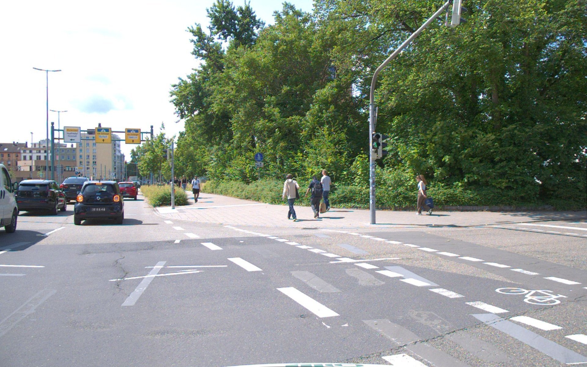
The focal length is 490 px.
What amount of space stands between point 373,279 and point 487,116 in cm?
1893

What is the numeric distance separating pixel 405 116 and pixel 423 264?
65.3 feet

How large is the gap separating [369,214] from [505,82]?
949 centimetres

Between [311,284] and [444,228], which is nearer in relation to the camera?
[311,284]

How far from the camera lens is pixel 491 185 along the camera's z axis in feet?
74.6

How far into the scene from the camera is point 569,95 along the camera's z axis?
960 inches

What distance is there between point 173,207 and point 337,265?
19.7 m

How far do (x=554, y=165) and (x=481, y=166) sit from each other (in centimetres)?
352

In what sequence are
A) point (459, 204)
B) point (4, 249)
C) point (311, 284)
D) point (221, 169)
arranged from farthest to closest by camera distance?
point (221, 169)
point (459, 204)
point (4, 249)
point (311, 284)

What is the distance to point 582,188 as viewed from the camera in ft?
75.2

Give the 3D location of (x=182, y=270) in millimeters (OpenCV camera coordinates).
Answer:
(-1963, 1445, 8331)

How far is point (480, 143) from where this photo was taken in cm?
2289

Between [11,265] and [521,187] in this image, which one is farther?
[521,187]

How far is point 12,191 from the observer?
1411cm

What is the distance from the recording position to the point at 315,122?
28.6 metres

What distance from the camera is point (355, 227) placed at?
17047 millimetres

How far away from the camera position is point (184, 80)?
50073 mm

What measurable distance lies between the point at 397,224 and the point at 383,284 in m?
10.8

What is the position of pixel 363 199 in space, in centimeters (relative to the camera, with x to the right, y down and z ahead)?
(312, 88, 2371)

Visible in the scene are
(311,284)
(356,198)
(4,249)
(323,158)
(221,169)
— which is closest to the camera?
(311,284)

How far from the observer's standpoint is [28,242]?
12425 millimetres

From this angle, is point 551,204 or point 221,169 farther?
point 221,169

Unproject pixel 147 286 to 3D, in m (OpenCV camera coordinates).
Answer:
(-2.16, 1.45, 7.09)
